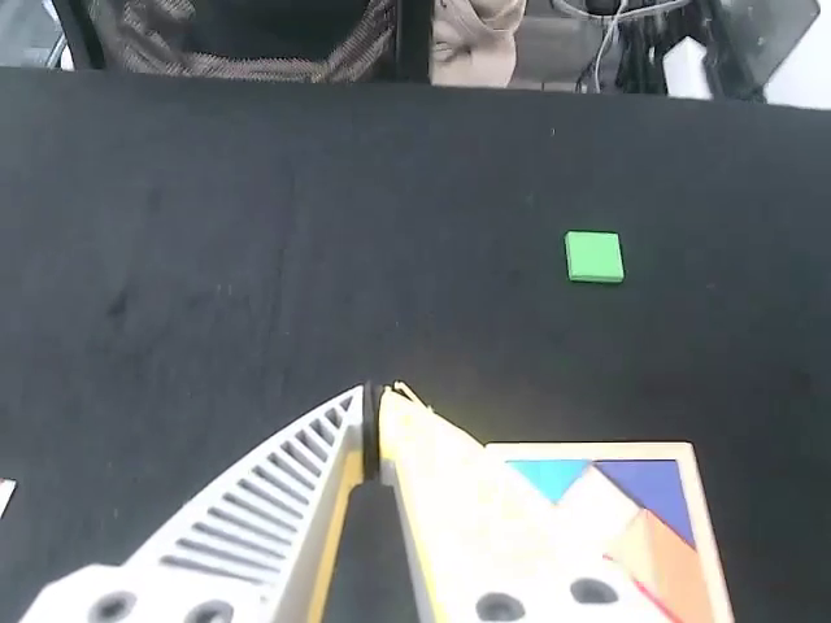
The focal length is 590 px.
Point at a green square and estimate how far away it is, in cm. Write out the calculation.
Location: (595, 255)
Edges: (566, 257), (621, 257)
Size in pixels = 621 - 566 = 55 px
Real size: about 3.8 cm
Distance = focal length * real size / size in pixels = 590 * 3.8 / 55 = 40.8 cm
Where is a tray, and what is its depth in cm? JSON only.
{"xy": [695, 484], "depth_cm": 34.9}
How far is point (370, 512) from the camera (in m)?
0.342
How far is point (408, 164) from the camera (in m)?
0.448
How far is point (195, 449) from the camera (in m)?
0.355
